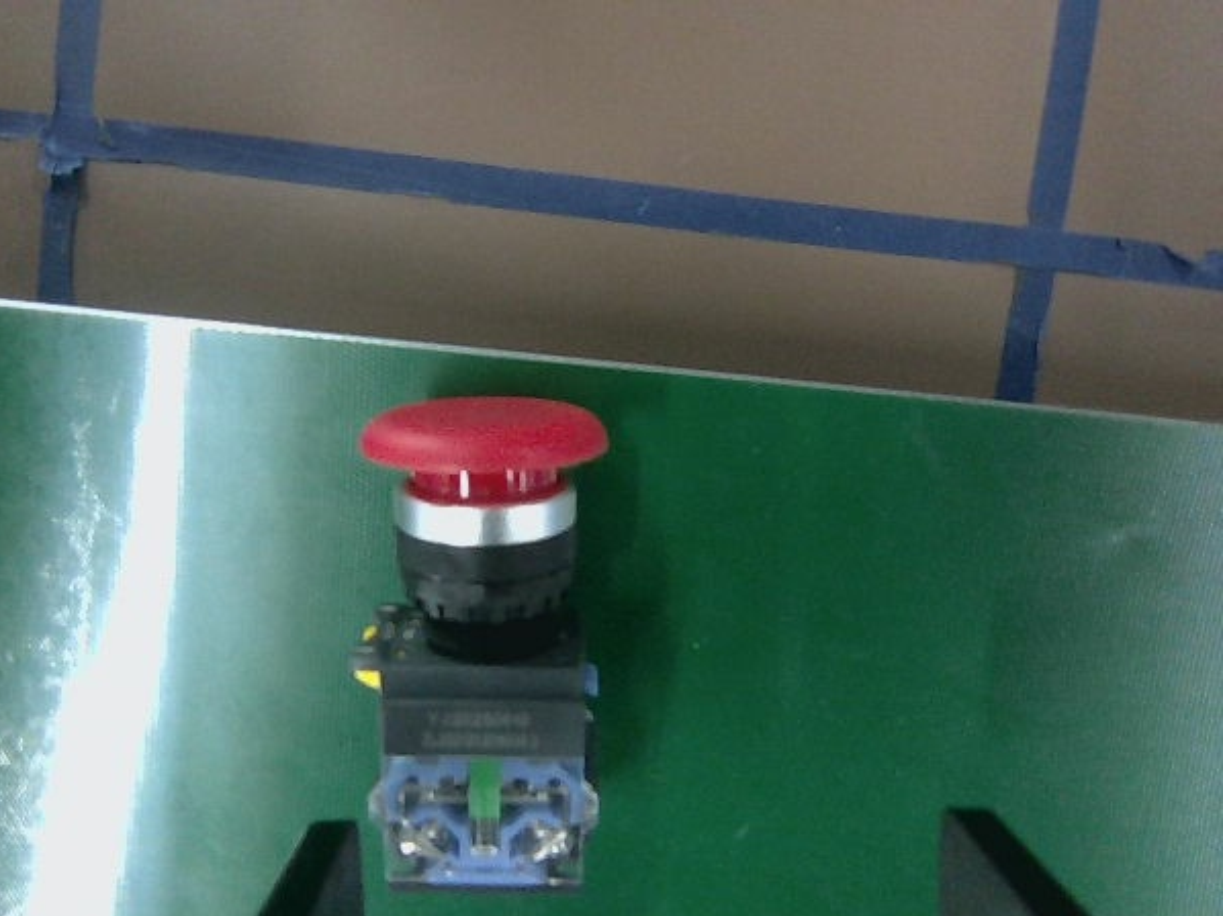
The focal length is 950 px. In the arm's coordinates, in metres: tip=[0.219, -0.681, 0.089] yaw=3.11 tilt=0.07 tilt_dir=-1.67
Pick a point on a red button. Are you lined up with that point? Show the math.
Red button: at (479, 653)
Going straight down, the gripper lands at: (634, 790)
Error right in the image ≈ -0.026 m
Error up in the image ≈ 0.031 m
Image right, in the arm's axes = (cos(yaw), sin(yaw)) = (cos(3.11), sin(3.11)) = (-1.000, 0.032)
Image up, in the arm's axes = (-sin(yaw), cos(yaw)) = (-0.032, -1.000)
Move = error right · image right + error up · image up = -0.026 · (-1.000, 0.032) + 0.031 · (-0.032, -1.000) = (0.025, -0.032) m
New position = tip + move = (0.219, -0.681) + (0.025, -0.032) = (0.244, -0.713) m
Distance to move = √(0.025² + (-0.032)²) = 0.041 m
Lined up (within 0.02 m)? 0.041 ≥ 0.02, so no
